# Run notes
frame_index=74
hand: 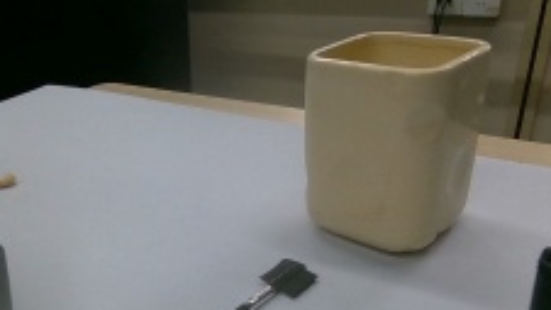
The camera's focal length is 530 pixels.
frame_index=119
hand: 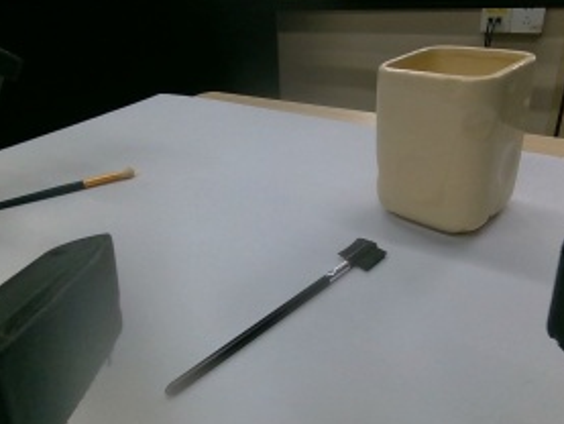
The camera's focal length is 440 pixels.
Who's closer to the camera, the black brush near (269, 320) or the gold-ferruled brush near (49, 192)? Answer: The black brush.
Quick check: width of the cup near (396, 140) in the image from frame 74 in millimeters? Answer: 99 mm.
